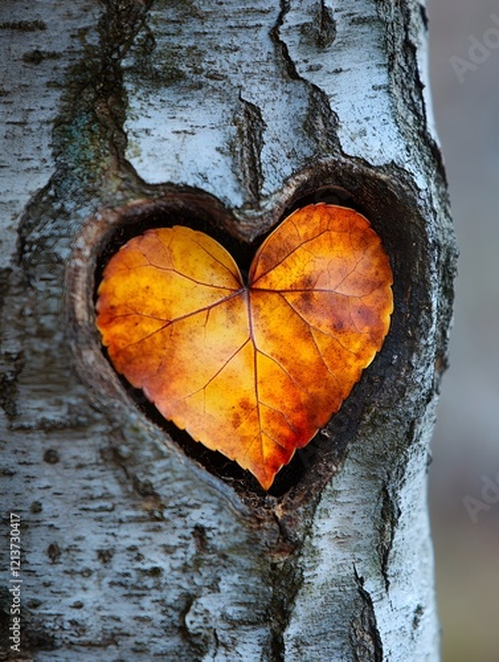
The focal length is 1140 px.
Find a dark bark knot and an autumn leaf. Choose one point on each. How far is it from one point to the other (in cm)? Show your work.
Dark bark knot: at (242, 248), depth ≈ 30.4 cm
Autumn leaf: at (250, 329), depth ≈ 30.3 cm
Difference across the image ≈ 2.2 cm
Depth difference = 30.4 − 30.3 = 0.1 cm
Straight-line distance = √(difference across the image² + depth difference²) = √(2.2² + 0.1²) = 2.2 cm
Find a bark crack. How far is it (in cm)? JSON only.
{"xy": [250, 148], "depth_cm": 29.1}
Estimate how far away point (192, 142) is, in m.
0.290
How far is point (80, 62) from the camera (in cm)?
29.1
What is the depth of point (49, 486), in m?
0.291
